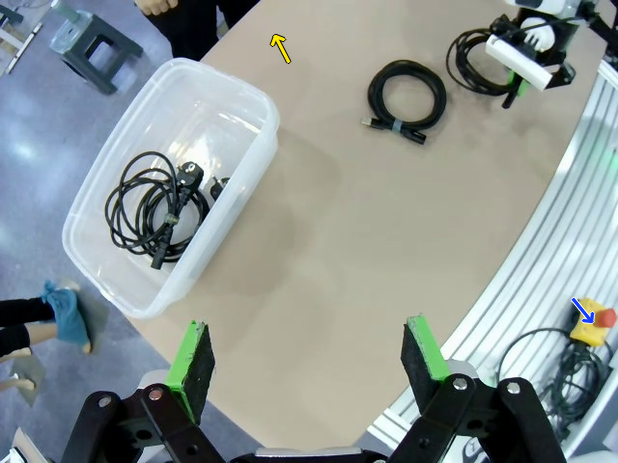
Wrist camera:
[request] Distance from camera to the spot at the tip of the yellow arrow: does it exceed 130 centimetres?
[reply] No.
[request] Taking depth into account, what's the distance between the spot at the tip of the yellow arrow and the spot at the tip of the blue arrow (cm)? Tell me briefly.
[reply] Roughly 78.5 centimetres in a straight line.
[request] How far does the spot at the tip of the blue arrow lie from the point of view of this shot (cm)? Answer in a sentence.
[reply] I'd say 49.3 centimetres.
